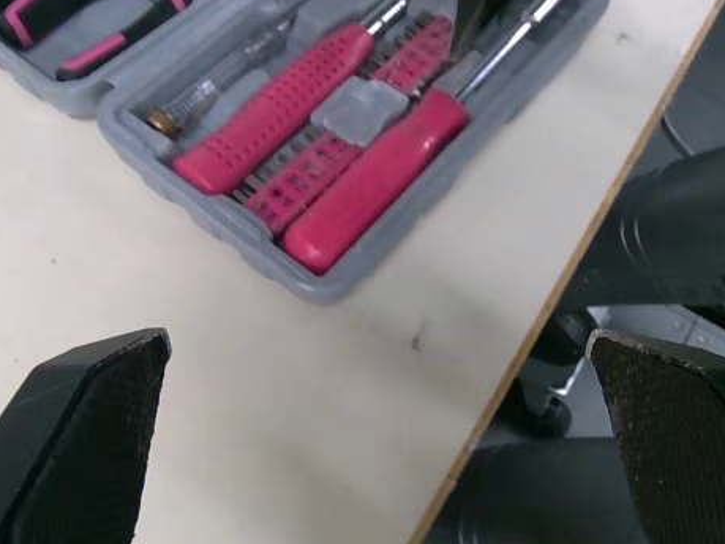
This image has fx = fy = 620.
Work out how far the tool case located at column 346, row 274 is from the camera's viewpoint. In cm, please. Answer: It's 21.7 centimetres away.
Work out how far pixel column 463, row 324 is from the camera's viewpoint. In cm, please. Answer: It's 23.2 centimetres away.
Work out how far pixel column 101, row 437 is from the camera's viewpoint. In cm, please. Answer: It's 7.1 centimetres away.
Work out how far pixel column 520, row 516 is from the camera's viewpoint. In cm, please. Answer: It's 32.1 centimetres away.
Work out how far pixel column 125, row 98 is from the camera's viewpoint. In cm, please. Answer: It's 23.6 centimetres away.
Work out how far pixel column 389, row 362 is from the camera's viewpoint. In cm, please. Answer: It's 22.1 centimetres away.
